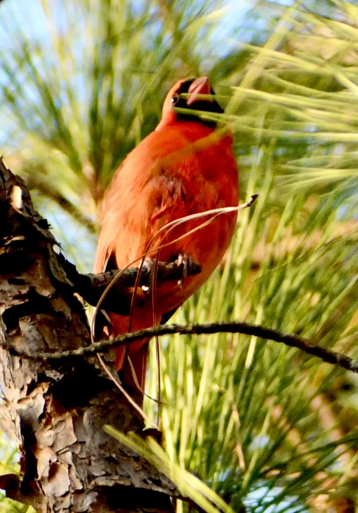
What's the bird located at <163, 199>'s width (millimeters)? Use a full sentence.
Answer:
The real width of the bird located at <163, 199> is roughly 79 mm.
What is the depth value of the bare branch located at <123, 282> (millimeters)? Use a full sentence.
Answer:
Measured from the camera, the bare branch located at <123, 282> is 533 mm away.
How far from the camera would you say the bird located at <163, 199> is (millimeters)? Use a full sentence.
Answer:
The z-distance from the camera to the bird located at <163, 199> is 651 mm.
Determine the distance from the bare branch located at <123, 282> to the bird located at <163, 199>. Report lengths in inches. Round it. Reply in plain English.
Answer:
Straight-line distance, the bare branch located at <123, 282> to the bird located at <163, 199>: 5 in.
